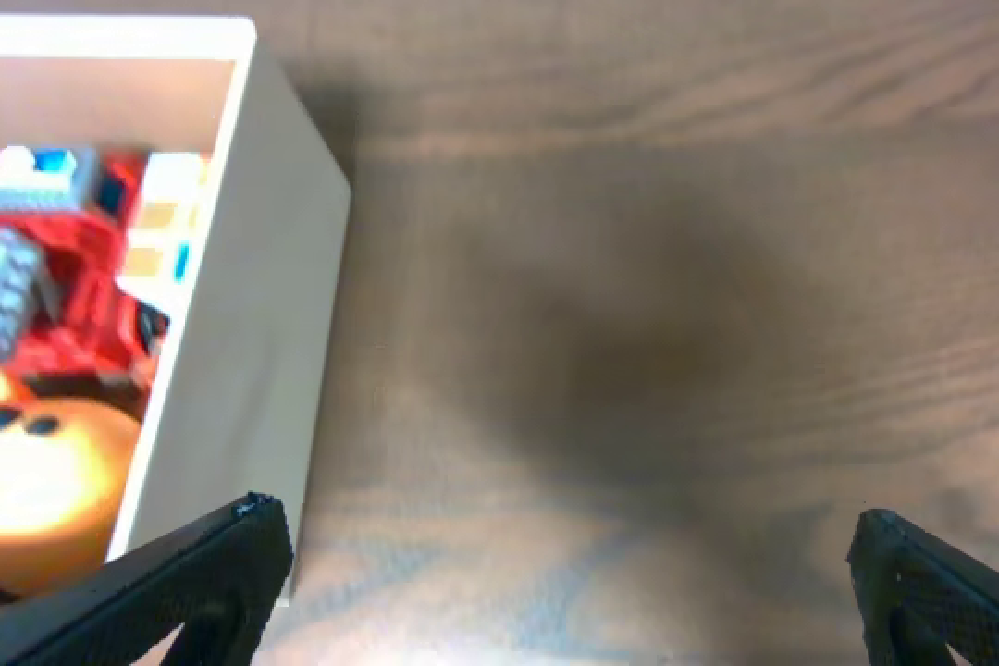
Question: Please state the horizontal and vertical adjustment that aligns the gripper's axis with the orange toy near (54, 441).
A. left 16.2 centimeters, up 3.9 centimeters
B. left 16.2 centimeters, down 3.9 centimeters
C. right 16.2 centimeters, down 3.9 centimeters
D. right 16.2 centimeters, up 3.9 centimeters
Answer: B.

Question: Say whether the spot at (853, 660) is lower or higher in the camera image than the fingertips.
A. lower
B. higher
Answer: A.

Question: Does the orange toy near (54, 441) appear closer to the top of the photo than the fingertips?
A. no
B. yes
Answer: B.

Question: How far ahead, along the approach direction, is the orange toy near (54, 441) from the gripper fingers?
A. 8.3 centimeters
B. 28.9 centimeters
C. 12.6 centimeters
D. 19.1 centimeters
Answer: A.

